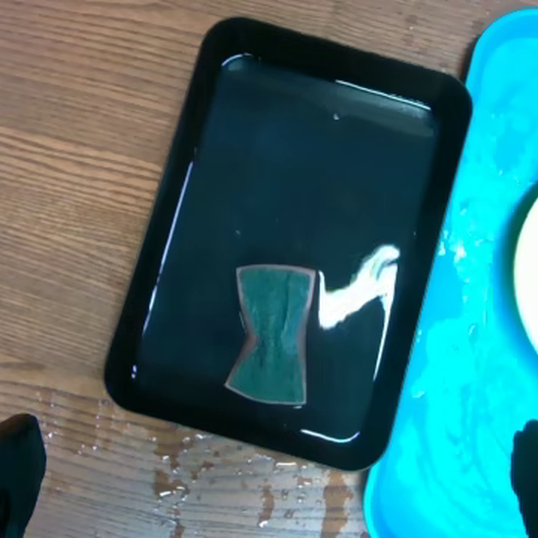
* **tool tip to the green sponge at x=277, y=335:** 0.226m.
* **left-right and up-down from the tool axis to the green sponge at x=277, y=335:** 0.002m left and 0.108m down.
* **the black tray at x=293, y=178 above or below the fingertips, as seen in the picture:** Above.
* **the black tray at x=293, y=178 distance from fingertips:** 0.276m.
